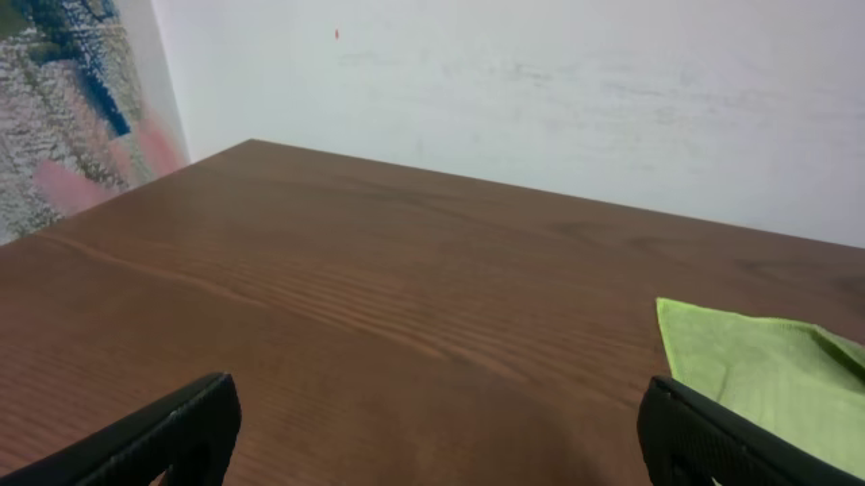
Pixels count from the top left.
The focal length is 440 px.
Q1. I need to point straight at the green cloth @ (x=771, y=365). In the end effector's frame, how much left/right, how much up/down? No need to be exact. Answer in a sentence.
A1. The in-plane displacement from the gripper axis to the green cloth @ (x=771, y=365) amounts to 27 cm right and 17 cm down.

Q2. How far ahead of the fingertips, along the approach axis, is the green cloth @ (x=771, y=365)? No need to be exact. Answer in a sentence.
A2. The approach depth from the fingertips to the green cloth @ (x=771, y=365) is about 20 cm.

